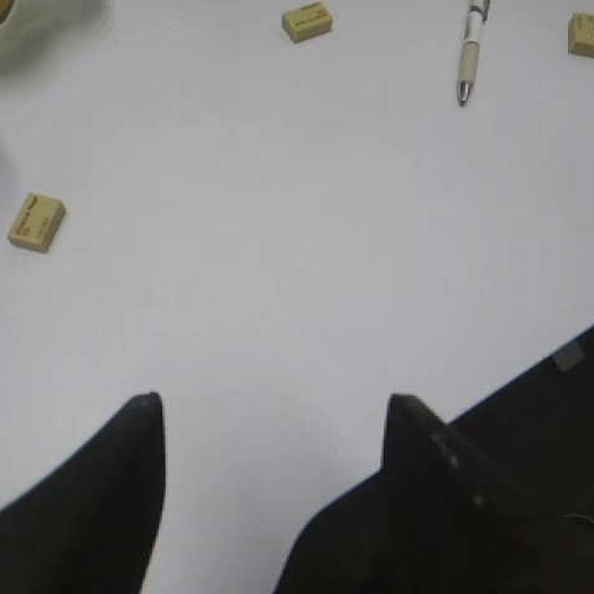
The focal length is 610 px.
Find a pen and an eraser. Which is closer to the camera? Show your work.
Pen: at (470, 51), depth ≈ 44.6 cm
Eraser: at (38, 223), depth ≈ 36.0 cm
Depths: 36.0 < 44.6
Closer: eraser
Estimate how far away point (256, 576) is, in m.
0.288
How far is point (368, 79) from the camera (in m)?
0.439
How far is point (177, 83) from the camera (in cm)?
43.0
